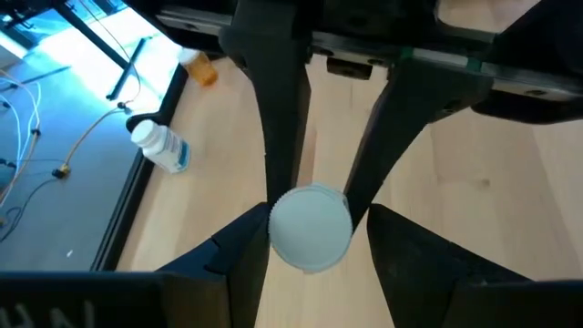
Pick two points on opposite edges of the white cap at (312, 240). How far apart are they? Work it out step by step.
Real size ≈ 2.8 cm
Edges: (302, 187), (319, 272)
Apparent size = √((319 - 302)² + (272 - 187)²) = 87 px
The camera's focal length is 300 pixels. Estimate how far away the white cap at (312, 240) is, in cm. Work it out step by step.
Distance from the camera = focal length · real size / apparent size = 300 · 2.8 / 87 = 9.7 cm
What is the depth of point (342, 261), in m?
0.307
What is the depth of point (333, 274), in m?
0.304
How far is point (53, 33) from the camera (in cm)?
390.9
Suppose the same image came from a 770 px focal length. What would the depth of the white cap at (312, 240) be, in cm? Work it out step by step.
Distance from the camera = focal length · real size / apparent size = 770 · 2.8 / 87 = 24.8 cm
